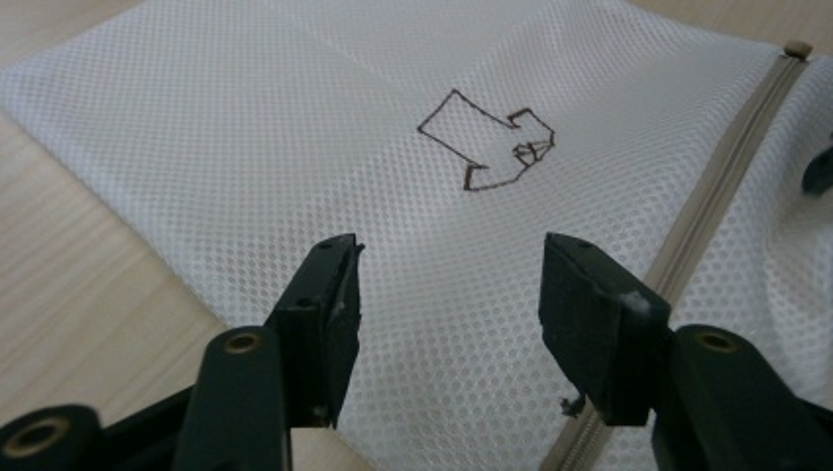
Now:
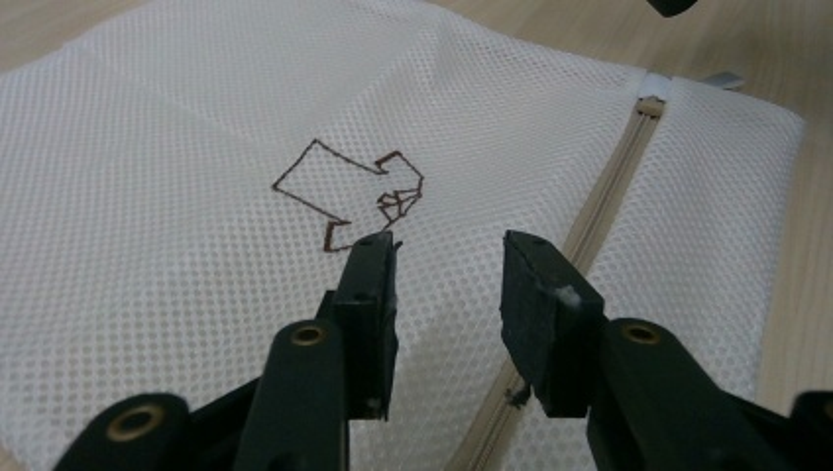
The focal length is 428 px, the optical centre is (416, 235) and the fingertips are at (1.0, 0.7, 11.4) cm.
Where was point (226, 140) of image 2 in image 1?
[372, 81]
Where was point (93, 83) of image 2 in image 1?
[243, 13]
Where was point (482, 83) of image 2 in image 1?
[608, 50]
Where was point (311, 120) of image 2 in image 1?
[451, 71]
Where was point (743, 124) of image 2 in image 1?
out of view
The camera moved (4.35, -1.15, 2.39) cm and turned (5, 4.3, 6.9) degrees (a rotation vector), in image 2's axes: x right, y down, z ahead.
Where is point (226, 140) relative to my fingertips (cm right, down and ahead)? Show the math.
Match in image 1: (372, 81)
Lens distortion: small
Corrected for the turn = (372, 81) rotated by (-5, -4.3, -6.9) degrees = (325, 129)
Parallax in x = 325 - 226 = 99 px
Pixels from centre = 325 - 416 = -91 px
Depth = (focal length × move right - pixels from centre × move ahead) / parallax = (428 × 4.35 - (-91) × 2.39) / 99 = (1861.8 - (-217.49)) / 99 = 2079.29 / 99 = 21.0 cm
Right of the camera = (x - centre x) × depth / focal length = (226 - 416) × 21.0 / 428 = -9.3 cm
Down from the camera = (y - centre y) × depth / focal length = (140 - 235) × 21.0 / 428 = -4.7 cm
Offset = (right, down, depth) - fingertips = (-9.3, -4.7, 21.0) - (1.0, 0.7, 11.4) = (-10.3, -5.4, 9.6) cm
Would closing now pinch that exact spot? no
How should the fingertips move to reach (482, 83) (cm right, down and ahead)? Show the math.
Match in image 1: (608, 50)
Lens distortion: small
Corrected for the turn = (608, 50) rotated by (-5, -4.3, -6.9) degrees = (545, 79)
Parallax in x = 545 - 482 = 63 px
Pixels from centre = 545 - 416 = 129 px
Depth = (focal length × move right - pixels from centre × move ahead) / parallax = (428 × 4.35 - 129 × 2.39) / 63 = (1861.8 - 308.31) / 63 = 1553.49 / 63 = 24.7 cm
Right of the camera = (x - centre x) × depth / focal length = (482 - 416) × 24.7 / 428 = 3.8 cm
Down from the camera = (y - centre y) × depth / focal length = (83 - 235) × 24.7 / 428 = -8.8 cm
Offset = (right, down, depth) - fingertips = (3.8, -8.8, 24.7) - (1.0, 0.7, 11.4) = (2.8, -9.5, 13.3) cm
Would closing now pinch that exact spot? no
